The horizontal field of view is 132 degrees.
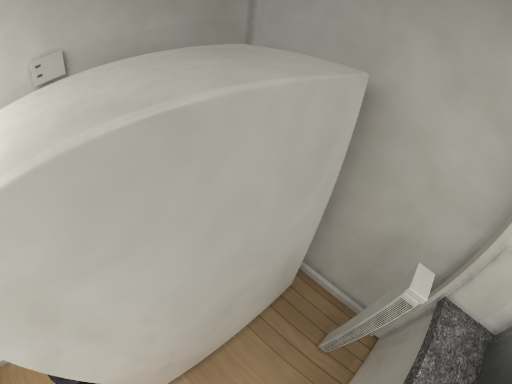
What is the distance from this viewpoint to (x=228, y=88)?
0.35 metres

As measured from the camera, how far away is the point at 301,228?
110.7 cm

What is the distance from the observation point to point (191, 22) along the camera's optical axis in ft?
3.35

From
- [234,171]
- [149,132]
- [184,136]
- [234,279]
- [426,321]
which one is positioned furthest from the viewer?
[426,321]

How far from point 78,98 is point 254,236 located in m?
0.65

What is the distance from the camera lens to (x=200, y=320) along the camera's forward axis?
831 millimetres

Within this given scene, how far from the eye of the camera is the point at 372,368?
1.14m

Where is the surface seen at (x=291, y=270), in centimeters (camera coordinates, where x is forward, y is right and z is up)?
(155.9, 26.2, -58.0)

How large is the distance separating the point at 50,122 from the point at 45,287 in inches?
11.37

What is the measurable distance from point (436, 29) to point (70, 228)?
54.54 inches

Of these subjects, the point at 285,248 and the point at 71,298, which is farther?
the point at 285,248

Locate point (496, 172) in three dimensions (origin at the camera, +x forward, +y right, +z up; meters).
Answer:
(0.614, 1.161, 0.094)

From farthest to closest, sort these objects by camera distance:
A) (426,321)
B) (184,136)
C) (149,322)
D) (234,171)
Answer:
(426,321), (149,322), (234,171), (184,136)

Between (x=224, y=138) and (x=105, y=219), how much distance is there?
0.26m

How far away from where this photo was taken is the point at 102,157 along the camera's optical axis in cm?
24.9

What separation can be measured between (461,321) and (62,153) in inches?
70.77

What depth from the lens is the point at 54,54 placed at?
1.929 ft

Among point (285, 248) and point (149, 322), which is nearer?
point (149, 322)

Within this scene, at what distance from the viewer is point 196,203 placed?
17.45 inches

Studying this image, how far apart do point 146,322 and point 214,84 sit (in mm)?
665

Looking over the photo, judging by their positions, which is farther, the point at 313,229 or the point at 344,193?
the point at 344,193

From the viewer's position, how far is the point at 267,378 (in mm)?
1312

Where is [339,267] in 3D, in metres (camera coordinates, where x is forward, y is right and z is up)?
(1.764, 0.726, -0.656)
